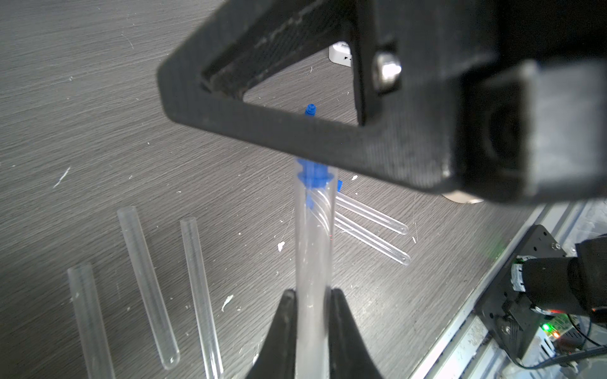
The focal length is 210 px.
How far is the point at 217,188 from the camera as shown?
258 mm

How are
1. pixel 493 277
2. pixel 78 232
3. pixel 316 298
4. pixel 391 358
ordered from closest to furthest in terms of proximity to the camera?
pixel 316 298 < pixel 78 232 < pixel 391 358 < pixel 493 277

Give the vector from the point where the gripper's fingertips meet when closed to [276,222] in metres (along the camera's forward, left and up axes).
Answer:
(0.165, 0.037, 0.006)

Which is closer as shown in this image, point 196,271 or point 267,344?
point 267,344

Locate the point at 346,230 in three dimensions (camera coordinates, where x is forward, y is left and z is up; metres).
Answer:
(0.278, -0.053, -0.058)

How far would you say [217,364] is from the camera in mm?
202

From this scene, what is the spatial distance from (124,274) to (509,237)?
523 millimetres

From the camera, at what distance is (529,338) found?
10.84 inches

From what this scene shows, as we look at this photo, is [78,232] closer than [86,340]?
No

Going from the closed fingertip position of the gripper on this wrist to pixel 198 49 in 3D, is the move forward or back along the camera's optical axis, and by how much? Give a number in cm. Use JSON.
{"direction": "back", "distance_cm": 3.9}

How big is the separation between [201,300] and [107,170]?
17.2 centimetres

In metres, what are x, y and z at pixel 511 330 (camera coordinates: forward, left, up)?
(0.272, -0.262, -0.177)

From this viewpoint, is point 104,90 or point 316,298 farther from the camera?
point 104,90

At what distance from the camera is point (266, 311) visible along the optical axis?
226 millimetres

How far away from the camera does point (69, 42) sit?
10.97 inches

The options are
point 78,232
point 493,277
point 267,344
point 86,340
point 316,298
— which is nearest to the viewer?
point 267,344

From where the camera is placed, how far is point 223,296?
0.222m

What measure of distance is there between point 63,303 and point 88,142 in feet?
0.516

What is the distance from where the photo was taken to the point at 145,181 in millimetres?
242

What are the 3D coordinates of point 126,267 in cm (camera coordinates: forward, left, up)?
(21.1, 18.0, -7.8)

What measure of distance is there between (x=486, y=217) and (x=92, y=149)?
1.804 feet

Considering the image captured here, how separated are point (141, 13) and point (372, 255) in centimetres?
47.5

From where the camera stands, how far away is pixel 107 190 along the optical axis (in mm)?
230

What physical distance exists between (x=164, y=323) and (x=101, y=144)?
20.0cm

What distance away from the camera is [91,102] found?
258 millimetres

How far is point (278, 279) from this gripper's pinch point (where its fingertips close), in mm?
156

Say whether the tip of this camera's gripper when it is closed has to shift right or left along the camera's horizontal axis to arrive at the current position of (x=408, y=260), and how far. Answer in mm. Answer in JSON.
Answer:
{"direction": "right", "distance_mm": 136}
